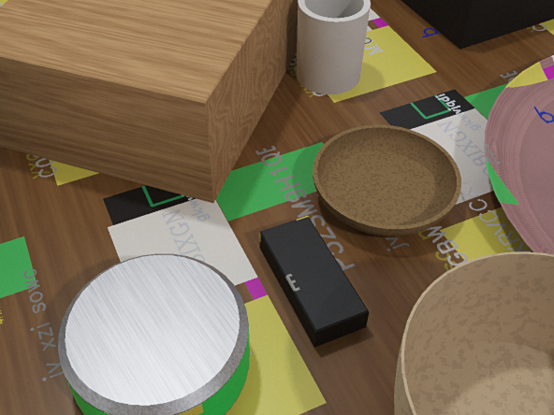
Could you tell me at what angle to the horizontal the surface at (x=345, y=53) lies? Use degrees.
89°
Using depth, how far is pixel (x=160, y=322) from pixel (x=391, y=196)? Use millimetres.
162 millimeters
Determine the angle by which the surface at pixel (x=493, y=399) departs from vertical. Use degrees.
90°
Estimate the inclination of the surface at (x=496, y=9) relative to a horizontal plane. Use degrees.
90°
